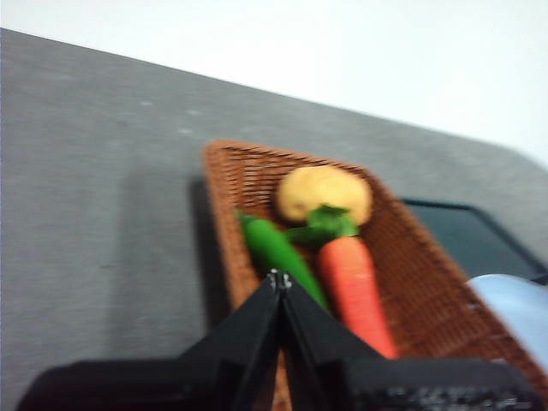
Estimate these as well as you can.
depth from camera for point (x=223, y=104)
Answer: Approximately 63.6 centimetres.
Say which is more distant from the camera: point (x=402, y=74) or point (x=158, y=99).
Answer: Point (x=402, y=74).
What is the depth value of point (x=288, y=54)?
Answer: Approximately 75.8 centimetres.
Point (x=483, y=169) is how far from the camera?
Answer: Approximately 84.1 centimetres.
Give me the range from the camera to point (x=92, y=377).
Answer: Approximately 5.4 centimetres.
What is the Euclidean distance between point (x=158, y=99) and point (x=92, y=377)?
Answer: Approximately 55.7 centimetres.
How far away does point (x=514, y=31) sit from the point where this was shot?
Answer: Approximately 85.6 centimetres.
